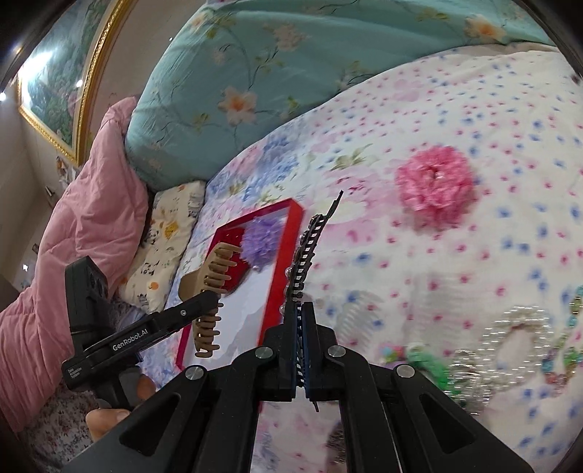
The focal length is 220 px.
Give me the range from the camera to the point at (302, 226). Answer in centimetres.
About 31.2 cm from the camera.

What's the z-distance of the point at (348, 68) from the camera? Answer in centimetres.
It's 31.8 cm away.

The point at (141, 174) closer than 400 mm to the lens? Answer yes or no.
no

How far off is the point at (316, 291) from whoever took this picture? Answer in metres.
0.249 m.

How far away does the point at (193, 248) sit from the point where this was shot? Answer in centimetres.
About 57.2 cm.

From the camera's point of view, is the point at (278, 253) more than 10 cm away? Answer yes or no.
yes

